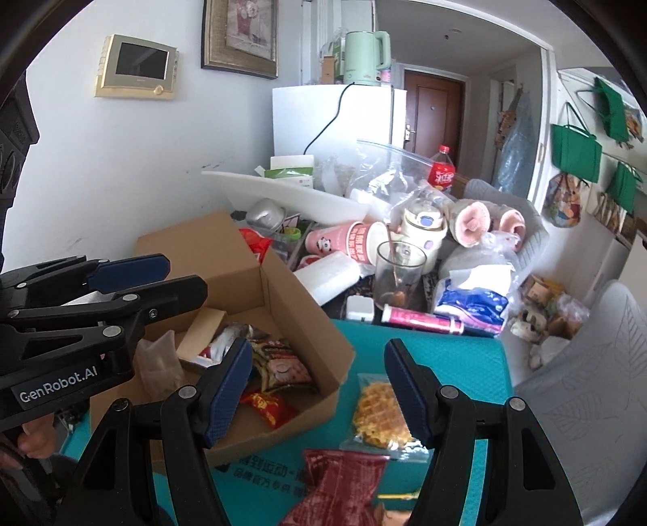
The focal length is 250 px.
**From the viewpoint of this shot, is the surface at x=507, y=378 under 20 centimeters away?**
nope

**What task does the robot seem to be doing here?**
Sorting or packing snacks and clutter

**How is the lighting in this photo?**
The room is evenly lit and bright enough to see the items clearly.

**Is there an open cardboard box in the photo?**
Yes, there is.

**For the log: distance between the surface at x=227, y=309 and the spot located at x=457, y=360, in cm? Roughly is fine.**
around 38 centimeters

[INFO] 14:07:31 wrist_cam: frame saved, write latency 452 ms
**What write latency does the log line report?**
The log line reports a write latency of 452 ms.

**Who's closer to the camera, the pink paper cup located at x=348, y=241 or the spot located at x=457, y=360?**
the spot located at x=457, y=360

